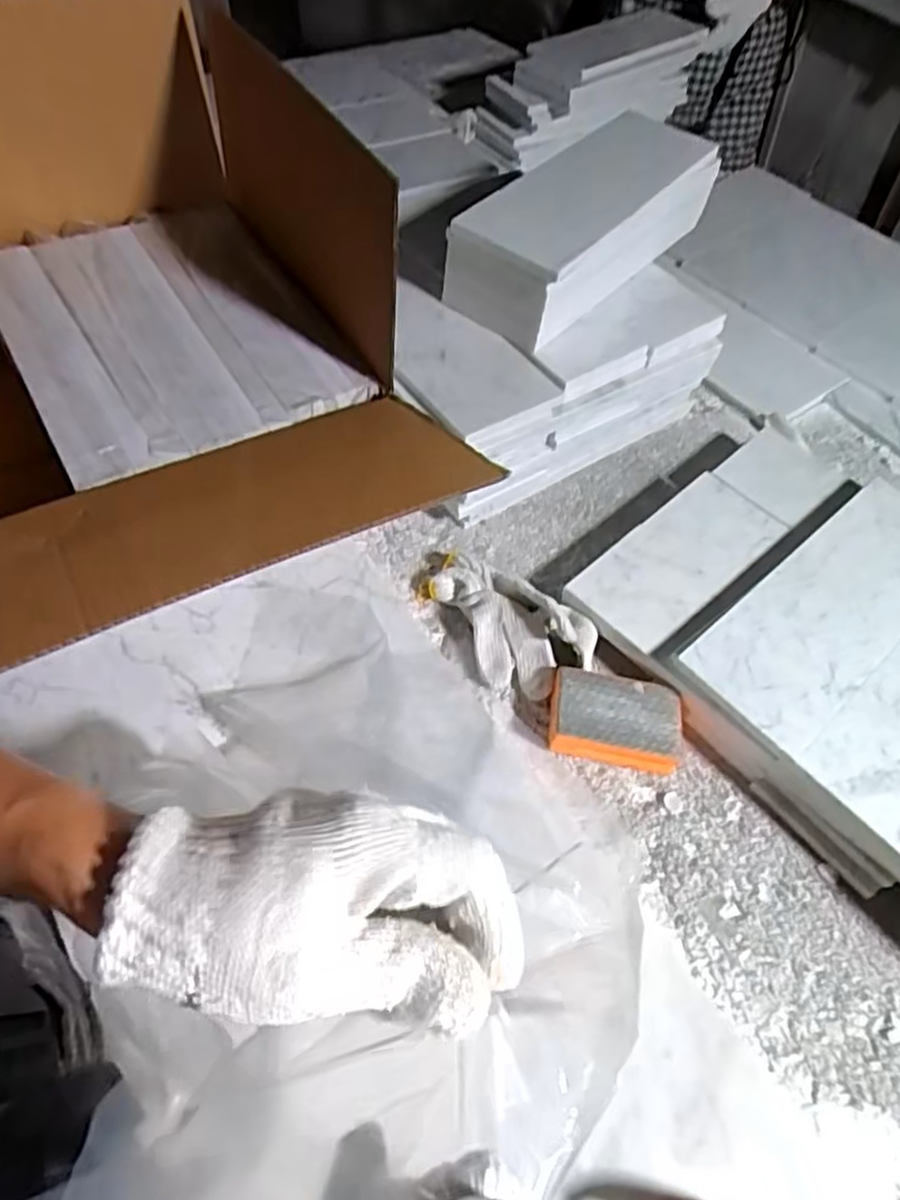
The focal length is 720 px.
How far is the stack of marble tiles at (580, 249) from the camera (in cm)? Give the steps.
Opposite edges: (459, 314), (690, 134)
Physical span ≈ 27.1 cm
Apparent span = √((690 − 459)² + (314 − 134)²) = 293 px
Depth = focal length × physical span ÷ apparent span = 720 × 27.1 ÷ 293 = 66.6 cm
